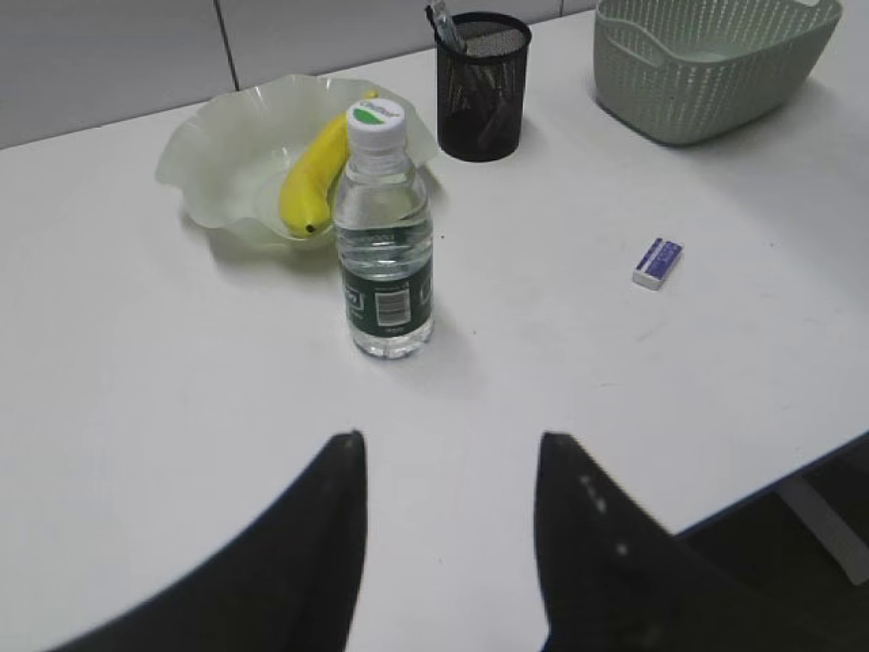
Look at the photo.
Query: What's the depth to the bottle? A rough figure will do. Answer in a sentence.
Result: The depth at the bottle is 37 cm.
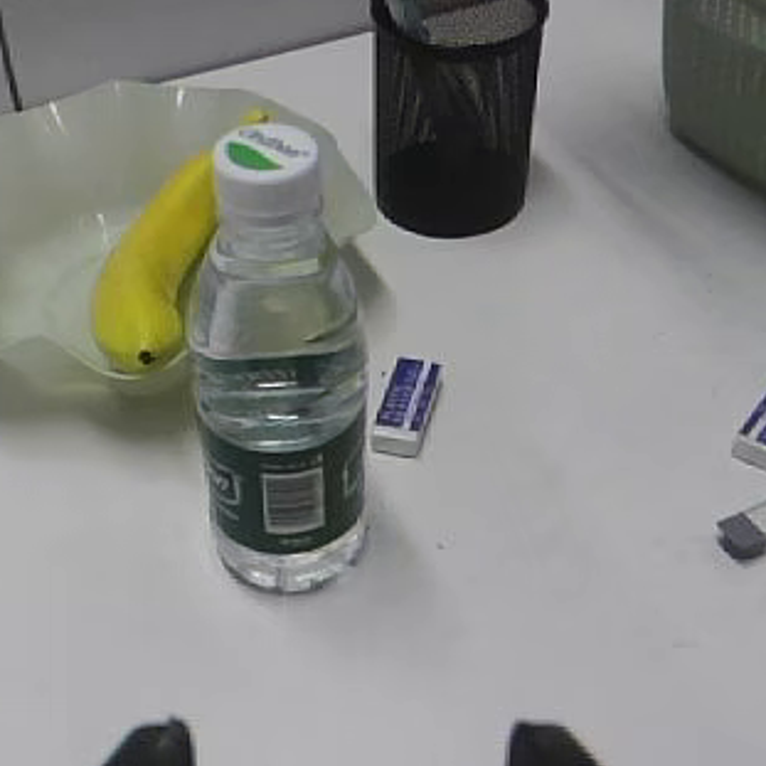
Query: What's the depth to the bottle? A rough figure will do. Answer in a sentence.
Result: The depth at the bottle is 37 cm.
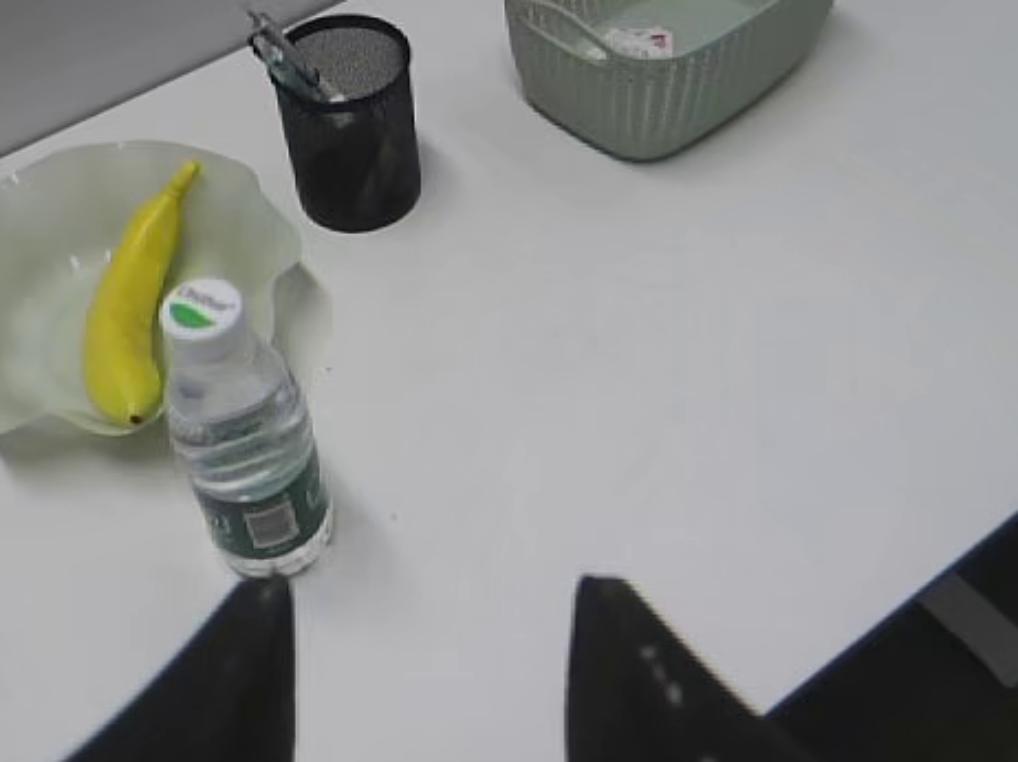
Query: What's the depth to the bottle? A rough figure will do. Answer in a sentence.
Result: The depth at the bottle is 42 cm.
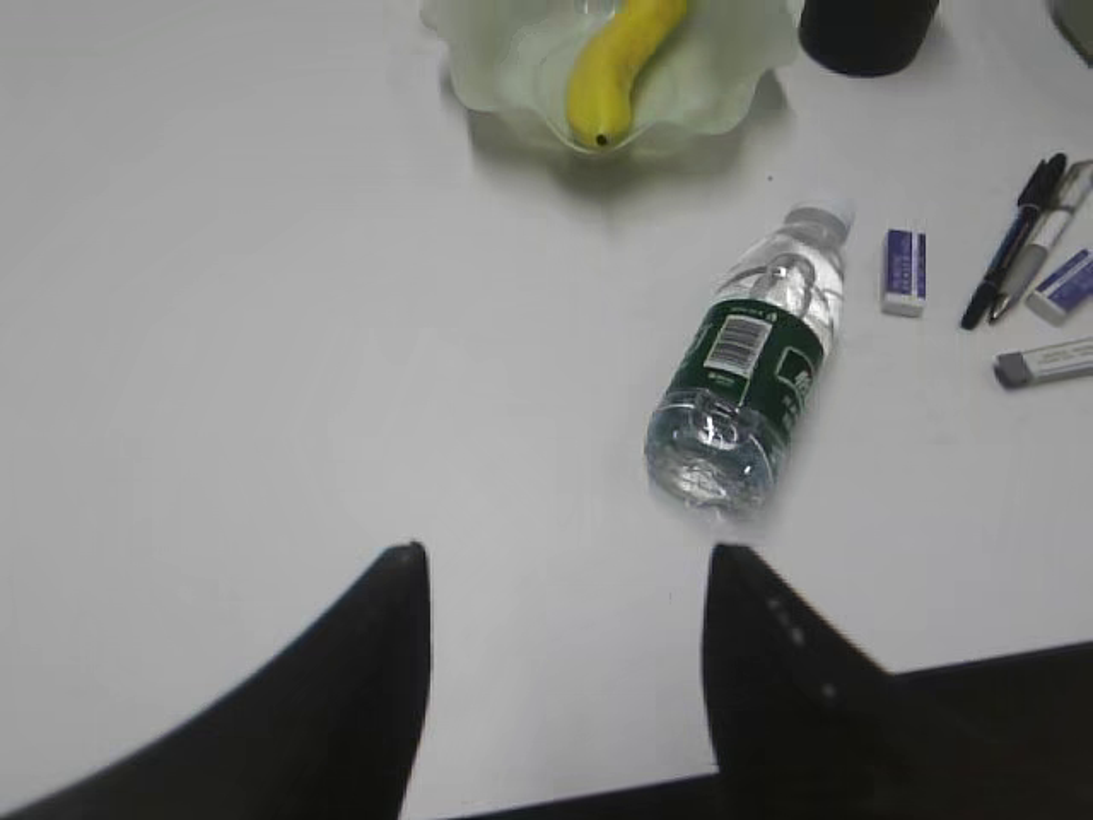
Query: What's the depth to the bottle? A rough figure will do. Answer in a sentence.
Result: The depth at the bottle is 35 cm.
